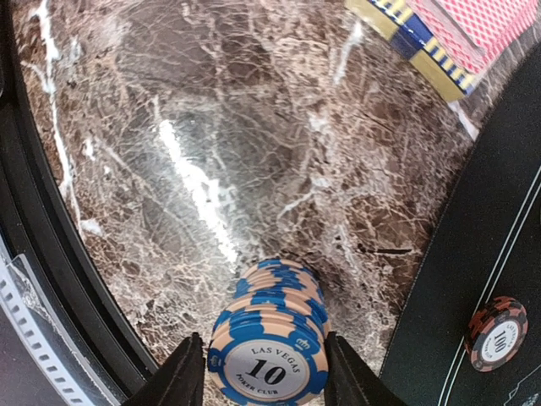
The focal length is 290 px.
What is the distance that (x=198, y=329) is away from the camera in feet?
0.45

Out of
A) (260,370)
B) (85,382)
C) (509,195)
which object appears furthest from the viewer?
(85,382)

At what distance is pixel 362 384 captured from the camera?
61 mm

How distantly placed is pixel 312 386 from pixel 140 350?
115 mm

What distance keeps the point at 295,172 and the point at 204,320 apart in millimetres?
86

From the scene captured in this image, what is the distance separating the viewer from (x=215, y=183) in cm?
12.6

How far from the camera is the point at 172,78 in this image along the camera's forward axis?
0.398 feet

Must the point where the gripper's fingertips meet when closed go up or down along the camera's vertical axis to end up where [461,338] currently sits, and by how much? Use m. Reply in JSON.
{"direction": "down", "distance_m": 0.022}

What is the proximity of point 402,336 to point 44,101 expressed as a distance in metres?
0.24

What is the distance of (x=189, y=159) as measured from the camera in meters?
0.13

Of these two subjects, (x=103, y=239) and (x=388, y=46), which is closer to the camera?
(x=388, y=46)

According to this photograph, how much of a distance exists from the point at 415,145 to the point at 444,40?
48 mm

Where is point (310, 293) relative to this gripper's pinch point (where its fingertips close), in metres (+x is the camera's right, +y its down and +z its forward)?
(0.017, -0.019, 0.009)

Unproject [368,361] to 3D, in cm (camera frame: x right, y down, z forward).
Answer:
(5.6, 8.4, 13.1)

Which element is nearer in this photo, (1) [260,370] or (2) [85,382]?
(1) [260,370]

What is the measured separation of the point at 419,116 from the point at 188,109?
4.07 inches

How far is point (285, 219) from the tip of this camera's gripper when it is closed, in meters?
0.06

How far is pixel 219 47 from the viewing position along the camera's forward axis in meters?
0.12

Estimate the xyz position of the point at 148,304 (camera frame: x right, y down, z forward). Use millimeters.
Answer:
(-61, 53, 140)

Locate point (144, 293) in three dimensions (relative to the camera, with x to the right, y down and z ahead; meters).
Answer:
(-0.063, 0.047, 0.139)

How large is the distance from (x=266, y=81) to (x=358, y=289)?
102 mm

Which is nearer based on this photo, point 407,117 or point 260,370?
point 260,370

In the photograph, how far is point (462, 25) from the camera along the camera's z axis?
73 mm

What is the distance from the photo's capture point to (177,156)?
0.13m

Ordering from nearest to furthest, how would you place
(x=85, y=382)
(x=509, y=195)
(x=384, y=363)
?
(x=509, y=195) < (x=384, y=363) < (x=85, y=382)

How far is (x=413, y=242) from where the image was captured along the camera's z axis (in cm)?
12.0

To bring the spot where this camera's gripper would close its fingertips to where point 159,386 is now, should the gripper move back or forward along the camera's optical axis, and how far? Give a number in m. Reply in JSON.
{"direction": "back", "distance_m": 0.033}
